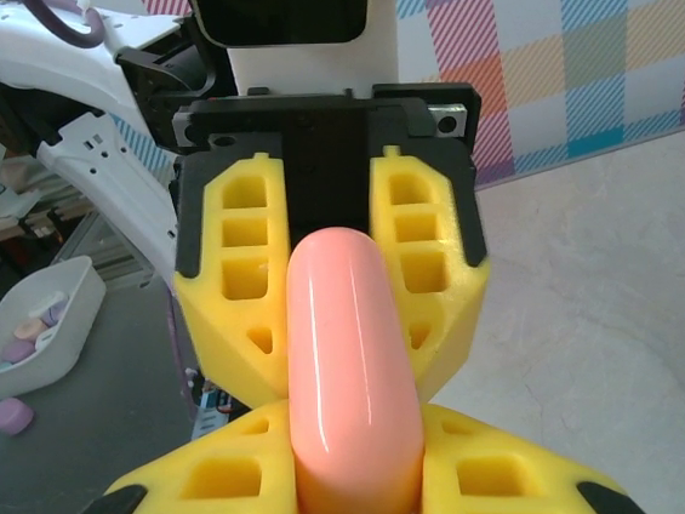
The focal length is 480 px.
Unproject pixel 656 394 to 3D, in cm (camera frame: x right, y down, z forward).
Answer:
(27.1, 11.9, 40.4)

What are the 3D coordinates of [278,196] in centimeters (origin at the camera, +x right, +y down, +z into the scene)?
(-1.6, -1.5, 11.8)

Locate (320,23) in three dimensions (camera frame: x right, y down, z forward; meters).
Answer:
(-0.005, -0.057, 0.115)

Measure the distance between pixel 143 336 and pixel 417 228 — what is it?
2.227 feet

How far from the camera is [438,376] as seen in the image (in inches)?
4.04

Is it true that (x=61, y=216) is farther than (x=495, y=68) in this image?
Yes

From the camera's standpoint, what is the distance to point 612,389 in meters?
0.42

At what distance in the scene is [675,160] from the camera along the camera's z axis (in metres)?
0.62

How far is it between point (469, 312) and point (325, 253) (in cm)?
3.8

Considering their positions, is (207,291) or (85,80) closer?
(207,291)

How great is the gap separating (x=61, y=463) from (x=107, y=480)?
8.6cm

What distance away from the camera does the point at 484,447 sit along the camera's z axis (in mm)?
72

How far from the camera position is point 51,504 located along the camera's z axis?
53.3 cm

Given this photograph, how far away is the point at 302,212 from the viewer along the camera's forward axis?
158 mm

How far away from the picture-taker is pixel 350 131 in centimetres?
14.2

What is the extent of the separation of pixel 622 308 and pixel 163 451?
0.52 metres

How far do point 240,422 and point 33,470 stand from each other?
25.70 inches

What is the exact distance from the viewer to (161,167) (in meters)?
0.74

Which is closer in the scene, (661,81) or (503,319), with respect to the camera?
(503,319)

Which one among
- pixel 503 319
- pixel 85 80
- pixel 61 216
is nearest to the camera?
pixel 85 80

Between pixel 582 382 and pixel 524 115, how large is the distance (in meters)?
0.45

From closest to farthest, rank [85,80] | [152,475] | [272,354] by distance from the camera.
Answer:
[152,475], [272,354], [85,80]

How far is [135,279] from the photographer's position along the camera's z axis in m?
0.84
